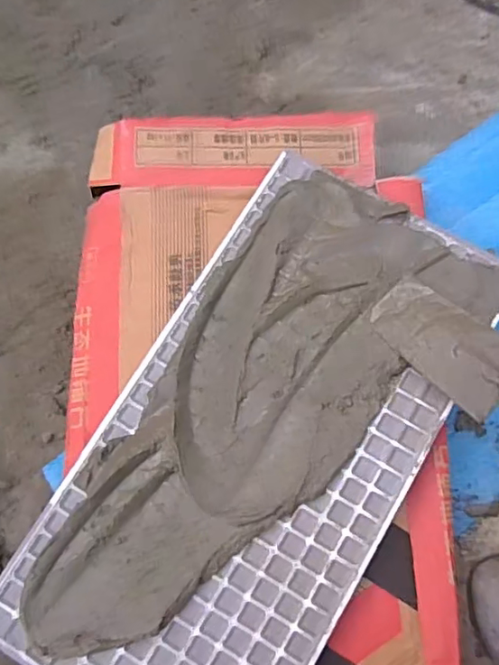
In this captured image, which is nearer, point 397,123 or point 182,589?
point 182,589

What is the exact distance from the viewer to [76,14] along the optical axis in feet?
2.70

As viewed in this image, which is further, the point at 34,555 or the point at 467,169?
the point at 467,169

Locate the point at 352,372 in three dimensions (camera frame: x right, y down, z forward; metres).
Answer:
(0.106, 0.042, 0.563)

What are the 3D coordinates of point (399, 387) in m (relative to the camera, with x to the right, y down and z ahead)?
(0.154, 0.058, 0.561)

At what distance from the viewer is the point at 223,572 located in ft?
1.68

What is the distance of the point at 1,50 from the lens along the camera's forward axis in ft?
2.64

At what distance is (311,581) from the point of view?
50.5 centimetres

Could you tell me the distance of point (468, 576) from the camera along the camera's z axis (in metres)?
0.58

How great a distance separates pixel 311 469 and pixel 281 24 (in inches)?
24.69

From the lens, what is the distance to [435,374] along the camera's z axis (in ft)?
1.77

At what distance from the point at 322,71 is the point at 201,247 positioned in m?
0.32

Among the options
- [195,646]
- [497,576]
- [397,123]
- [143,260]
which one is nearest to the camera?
[195,646]

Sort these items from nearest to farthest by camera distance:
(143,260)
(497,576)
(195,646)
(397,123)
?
1. (195,646)
2. (497,576)
3. (143,260)
4. (397,123)

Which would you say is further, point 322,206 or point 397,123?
point 397,123

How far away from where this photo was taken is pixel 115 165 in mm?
685

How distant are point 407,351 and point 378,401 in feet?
0.19

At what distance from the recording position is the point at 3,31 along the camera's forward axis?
0.81 meters

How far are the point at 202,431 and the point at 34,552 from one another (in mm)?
200

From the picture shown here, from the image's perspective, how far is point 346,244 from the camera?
1.995 feet

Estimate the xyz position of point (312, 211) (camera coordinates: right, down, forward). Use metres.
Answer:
(0.070, -0.130, 0.619)

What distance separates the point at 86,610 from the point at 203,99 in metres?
0.65

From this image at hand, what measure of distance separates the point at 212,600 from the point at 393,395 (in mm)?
270
